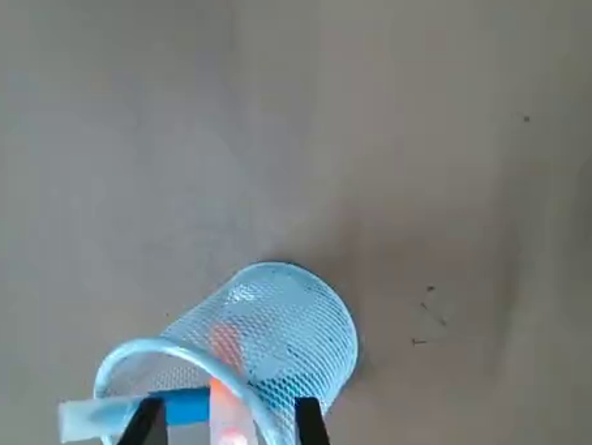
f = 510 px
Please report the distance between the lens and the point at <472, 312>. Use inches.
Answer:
9.1 in, roughly.
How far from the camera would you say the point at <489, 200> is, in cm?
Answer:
21.5 cm, roughly.
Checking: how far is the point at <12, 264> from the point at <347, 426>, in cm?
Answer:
It comes to 26.2 cm.
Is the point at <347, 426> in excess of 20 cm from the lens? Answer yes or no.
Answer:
yes
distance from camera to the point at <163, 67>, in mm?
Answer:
It's about 260 mm away.
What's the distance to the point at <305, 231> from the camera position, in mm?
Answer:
Estimated at 252 mm.
